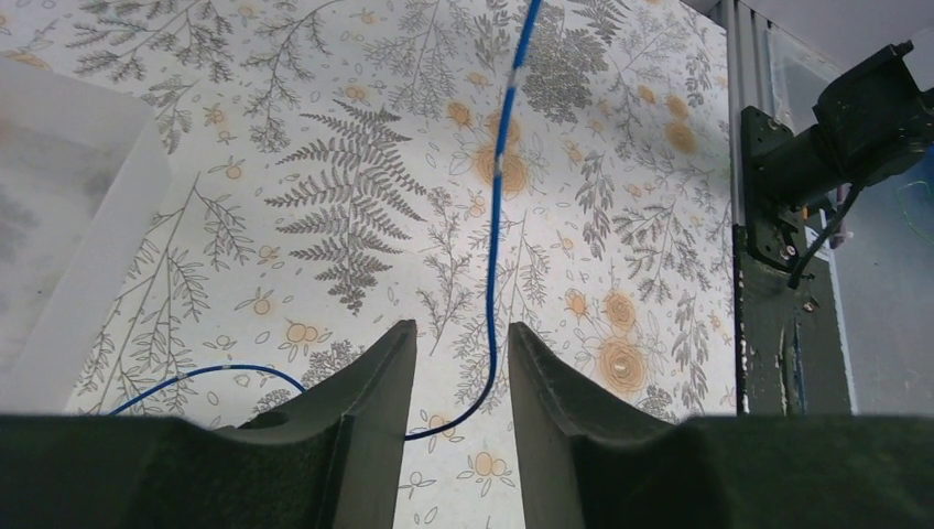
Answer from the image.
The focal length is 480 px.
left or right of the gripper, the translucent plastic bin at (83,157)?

The translucent plastic bin at (83,157)? left.

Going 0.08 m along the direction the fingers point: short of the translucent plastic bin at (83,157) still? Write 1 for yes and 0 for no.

1

